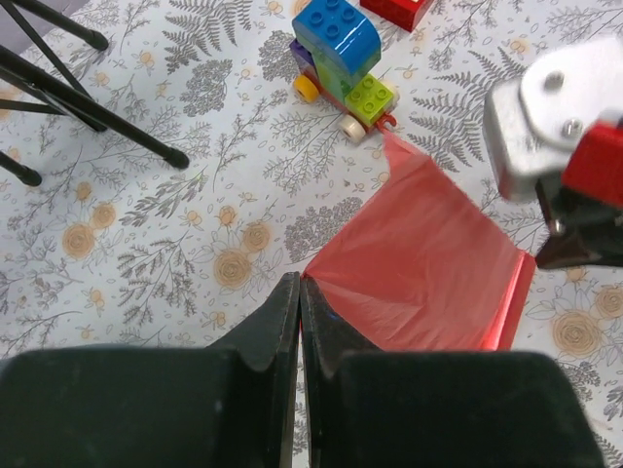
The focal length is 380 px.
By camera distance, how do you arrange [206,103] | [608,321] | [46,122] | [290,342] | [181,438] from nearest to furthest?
1. [181,438]
2. [290,342]
3. [608,321]
4. [206,103]
5. [46,122]

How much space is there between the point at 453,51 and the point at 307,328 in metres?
0.385

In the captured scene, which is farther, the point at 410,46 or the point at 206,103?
the point at 206,103

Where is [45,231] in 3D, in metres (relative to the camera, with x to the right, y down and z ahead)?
(-0.294, -0.007, 0.430)

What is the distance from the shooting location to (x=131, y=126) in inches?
13.30

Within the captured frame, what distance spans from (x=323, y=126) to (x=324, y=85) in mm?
46

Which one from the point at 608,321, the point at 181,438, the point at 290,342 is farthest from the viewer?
the point at 608,321

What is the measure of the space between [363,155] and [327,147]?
0.037 meters

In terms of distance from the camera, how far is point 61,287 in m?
0.420

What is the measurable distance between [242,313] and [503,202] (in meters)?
0.275

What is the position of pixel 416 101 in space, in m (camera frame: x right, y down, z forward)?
(0.112, -0.136, 0.381)

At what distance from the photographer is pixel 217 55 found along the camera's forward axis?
16.48 inches

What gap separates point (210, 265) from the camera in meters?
0.396

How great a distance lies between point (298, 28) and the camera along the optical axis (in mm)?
285

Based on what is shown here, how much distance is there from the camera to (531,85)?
13.2 cm

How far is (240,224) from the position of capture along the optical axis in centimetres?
39.6

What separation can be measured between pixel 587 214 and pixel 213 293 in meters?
0.333

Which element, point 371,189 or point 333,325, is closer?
point 333,325

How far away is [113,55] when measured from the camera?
439 mm

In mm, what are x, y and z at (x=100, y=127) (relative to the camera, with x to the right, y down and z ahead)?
(-224, -121, 417)

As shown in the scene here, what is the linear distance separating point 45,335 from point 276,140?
332 mm

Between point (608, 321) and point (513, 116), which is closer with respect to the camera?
point (513, 116)

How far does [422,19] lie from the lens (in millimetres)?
388
